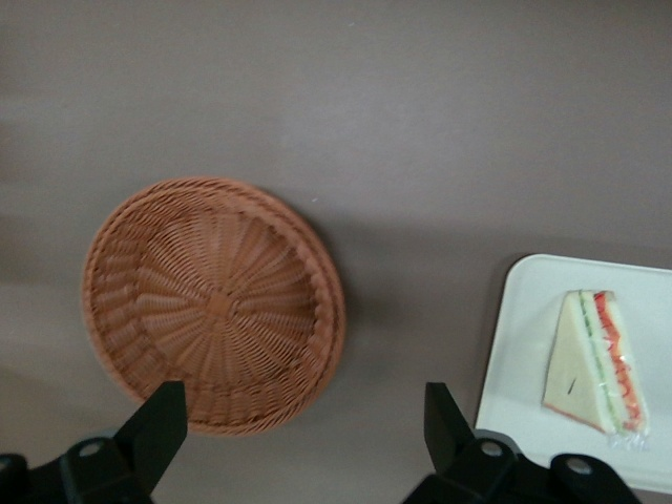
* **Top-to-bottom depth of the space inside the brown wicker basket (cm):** 4.4
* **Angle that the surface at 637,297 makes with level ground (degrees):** 1
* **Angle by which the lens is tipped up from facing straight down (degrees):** 13
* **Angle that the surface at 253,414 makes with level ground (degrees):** 53
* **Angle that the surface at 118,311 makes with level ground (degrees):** 56
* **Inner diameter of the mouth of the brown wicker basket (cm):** 27.3
